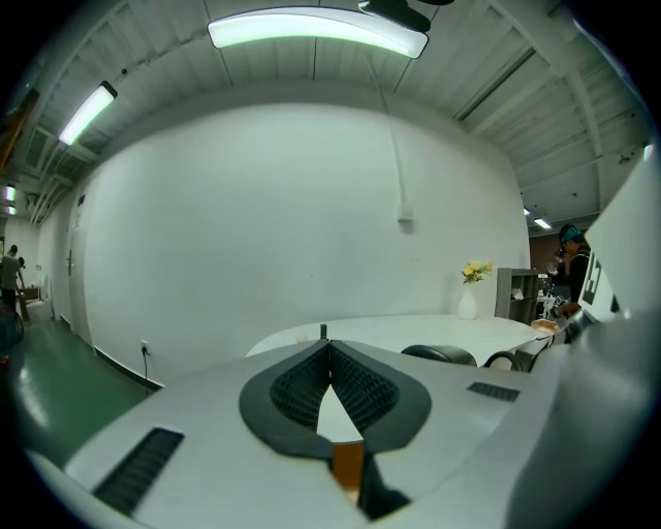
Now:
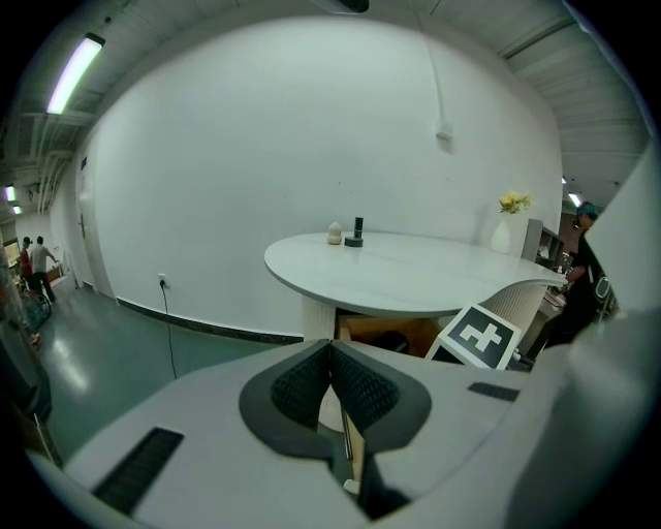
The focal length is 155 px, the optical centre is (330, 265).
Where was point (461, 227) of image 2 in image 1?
[428, 299]
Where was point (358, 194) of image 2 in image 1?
[328, 284]
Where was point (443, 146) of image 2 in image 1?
[405, 228]
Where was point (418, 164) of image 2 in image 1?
[382, 250]
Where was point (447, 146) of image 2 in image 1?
[409, 228]
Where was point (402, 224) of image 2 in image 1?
[370, 306]
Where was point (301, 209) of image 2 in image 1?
[276, 298]
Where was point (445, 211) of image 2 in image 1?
[411, 287]
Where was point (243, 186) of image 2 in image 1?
[224, 273]
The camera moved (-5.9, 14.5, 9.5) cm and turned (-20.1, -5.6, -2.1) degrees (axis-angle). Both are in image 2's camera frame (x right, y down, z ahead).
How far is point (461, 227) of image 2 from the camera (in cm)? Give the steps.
Same point in image 1: (428, 299)
Lens distortion: too large to triangulate
Depth ~ 69.4 cm
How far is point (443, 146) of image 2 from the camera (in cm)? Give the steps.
Same point in image 1: (405, 228)
Lens distortion: too large to triangulate
Depth ~ 57.0 cm
